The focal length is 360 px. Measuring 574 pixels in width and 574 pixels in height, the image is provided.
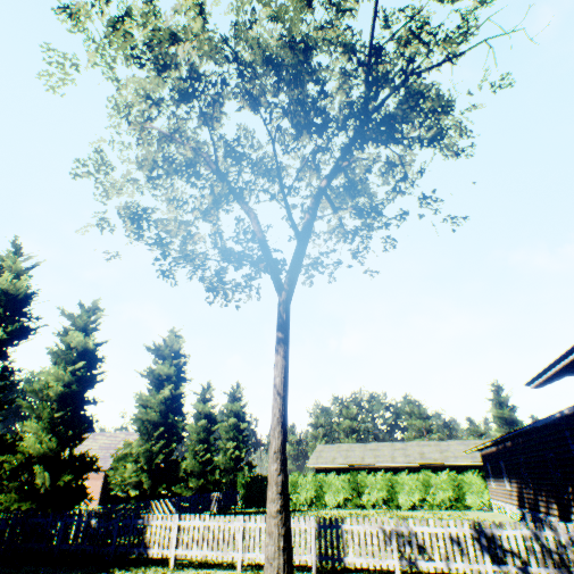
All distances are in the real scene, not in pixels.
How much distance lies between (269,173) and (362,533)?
13989 millimetres

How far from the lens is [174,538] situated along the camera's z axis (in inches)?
518

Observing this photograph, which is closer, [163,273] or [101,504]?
[163,273]

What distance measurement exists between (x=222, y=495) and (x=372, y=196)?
28746 millimetres

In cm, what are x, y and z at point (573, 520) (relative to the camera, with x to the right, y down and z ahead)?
(1140, 920, 1524)

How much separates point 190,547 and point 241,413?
29.5m

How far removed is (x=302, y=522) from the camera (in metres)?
12.3

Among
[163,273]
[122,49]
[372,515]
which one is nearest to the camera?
[122,49]

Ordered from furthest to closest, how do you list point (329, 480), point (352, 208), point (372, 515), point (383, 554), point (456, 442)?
point (456, 442)
point (329, 480)
point (372, 515)
point (352, 208)
point (383, 554)

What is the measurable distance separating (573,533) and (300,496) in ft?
96.1

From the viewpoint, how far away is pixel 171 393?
29.9m

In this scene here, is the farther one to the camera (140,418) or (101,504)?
(101,504)

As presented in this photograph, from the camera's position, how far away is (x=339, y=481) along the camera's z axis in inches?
1388

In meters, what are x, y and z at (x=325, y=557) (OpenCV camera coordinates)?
(1.17, 8.23, 11.73)

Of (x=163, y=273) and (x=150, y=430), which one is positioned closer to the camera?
(x=163, y=273)

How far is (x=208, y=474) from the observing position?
34.4m

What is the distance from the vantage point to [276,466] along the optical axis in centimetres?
1151

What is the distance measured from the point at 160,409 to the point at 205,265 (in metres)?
17.2

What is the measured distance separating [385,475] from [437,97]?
32.7 m

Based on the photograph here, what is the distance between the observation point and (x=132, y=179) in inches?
734

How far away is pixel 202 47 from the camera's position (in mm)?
9919

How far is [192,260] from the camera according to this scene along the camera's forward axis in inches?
559

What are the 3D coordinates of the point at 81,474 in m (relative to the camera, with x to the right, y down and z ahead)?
(-10.72, 9.65, 19.50)
